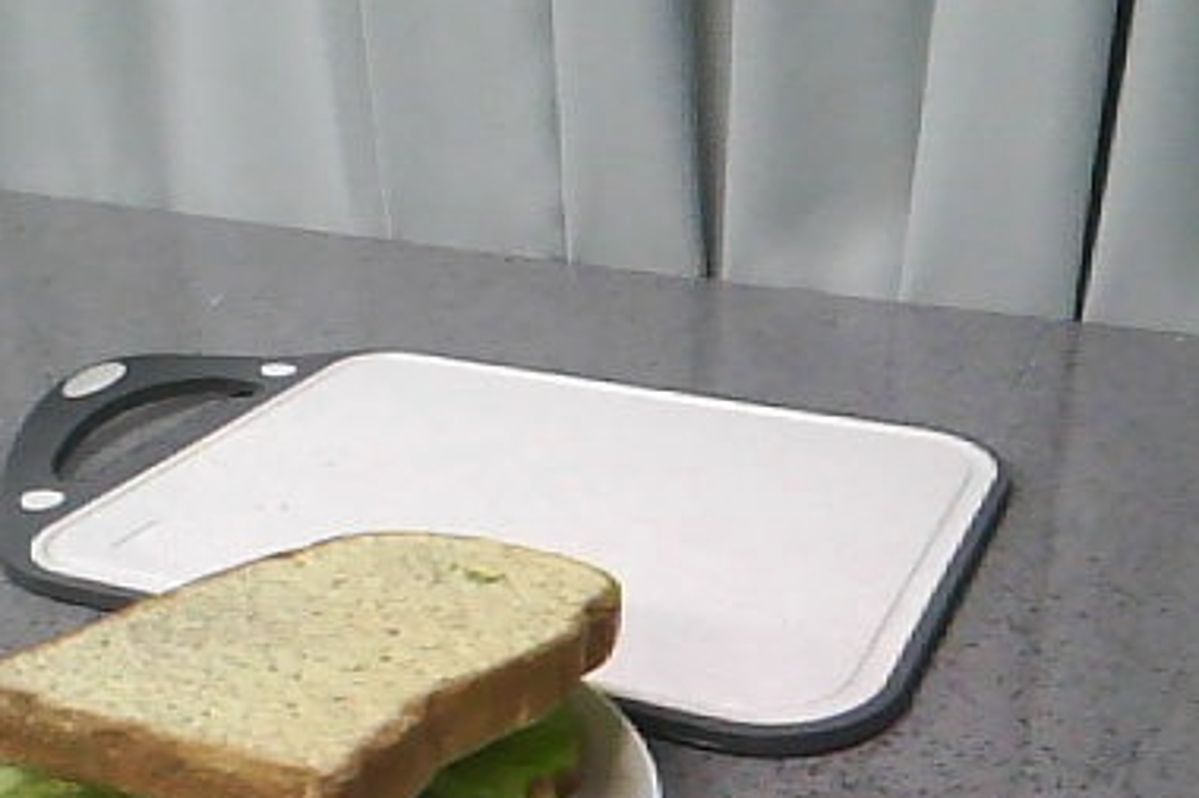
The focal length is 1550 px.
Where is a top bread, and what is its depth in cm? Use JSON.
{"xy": [285, 698], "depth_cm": 33.2}
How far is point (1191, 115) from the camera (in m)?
0.719
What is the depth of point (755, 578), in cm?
51.7
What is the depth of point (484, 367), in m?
0.698
